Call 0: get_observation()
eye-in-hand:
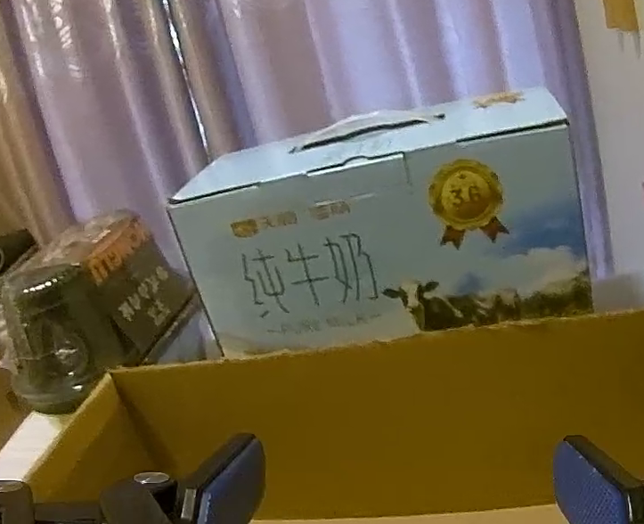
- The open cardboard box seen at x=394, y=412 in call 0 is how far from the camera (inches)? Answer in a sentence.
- Along the camera's viewing axis, the open cardboard box seen at x=394, y=412 in call 0 is 13.9 inches out.
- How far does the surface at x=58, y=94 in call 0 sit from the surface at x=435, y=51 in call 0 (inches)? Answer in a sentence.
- The segment joining the surface at x=435, y=51 in call 0 and the surface at x=58, y=94 in call 0 has a length of 34.1 inches.
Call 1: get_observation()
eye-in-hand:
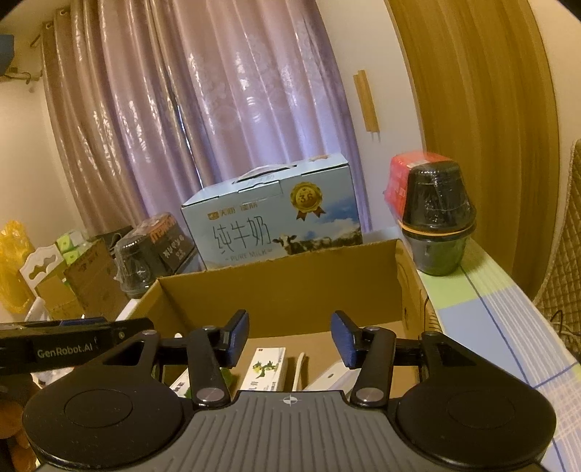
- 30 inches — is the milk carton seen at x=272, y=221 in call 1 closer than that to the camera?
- Yes.
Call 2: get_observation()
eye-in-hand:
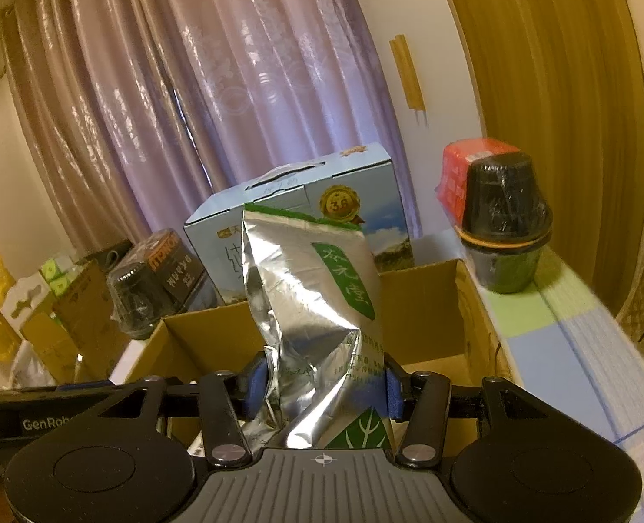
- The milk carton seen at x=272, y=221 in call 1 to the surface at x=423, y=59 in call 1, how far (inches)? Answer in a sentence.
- The vector from the milk carton seen at x=272, y=221 in call 1 to the surface at x=423, y=59 in call 1 has a length of 18.8 inches.
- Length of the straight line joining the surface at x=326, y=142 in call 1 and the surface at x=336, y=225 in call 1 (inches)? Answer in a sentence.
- The surface at x=326, y=142 in call 1 and the surface at x=336, y=225 in call 1 sit about 38.6 inches from each other.
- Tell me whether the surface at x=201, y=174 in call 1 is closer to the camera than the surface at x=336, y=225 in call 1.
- No.
